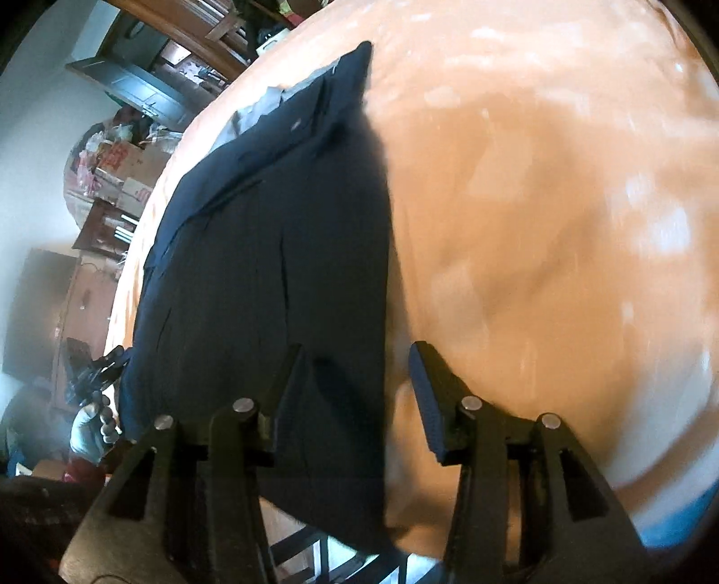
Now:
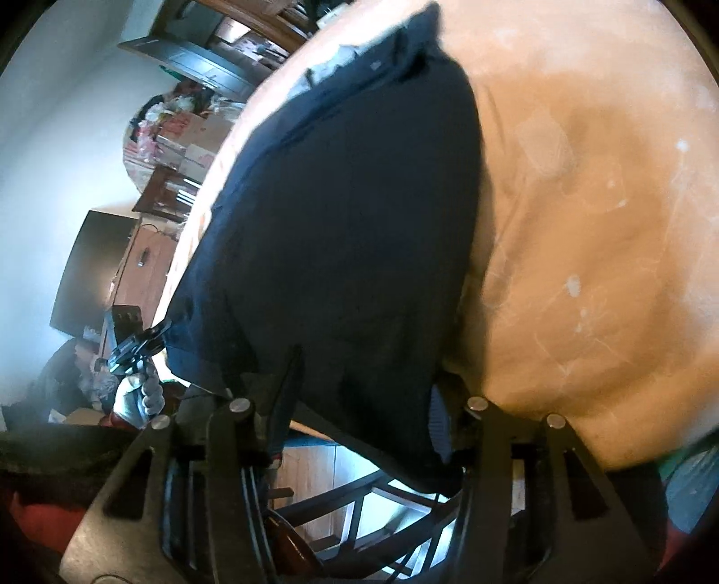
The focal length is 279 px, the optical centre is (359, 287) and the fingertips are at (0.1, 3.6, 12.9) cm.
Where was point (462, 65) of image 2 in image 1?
[380, 142]
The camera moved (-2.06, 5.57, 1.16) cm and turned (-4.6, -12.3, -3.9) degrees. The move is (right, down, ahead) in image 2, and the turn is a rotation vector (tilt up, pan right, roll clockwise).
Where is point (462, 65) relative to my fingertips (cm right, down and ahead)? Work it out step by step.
Match in image 1: (380, 142)
Lens distortion: too large to triangulate
Estimated depth: about 15.3 cm
Right of the camera: about 7.9 cm
Down from the camera: about -17.1 cm
From the fingertips = (right, down, depth) - fingertips = (7.9, -17.1, 15.3) - (0.1, 3.6, 12.9) = (7.8, -20.7, 2.4) cm
If I closed now, would that point be between the fingertips? no
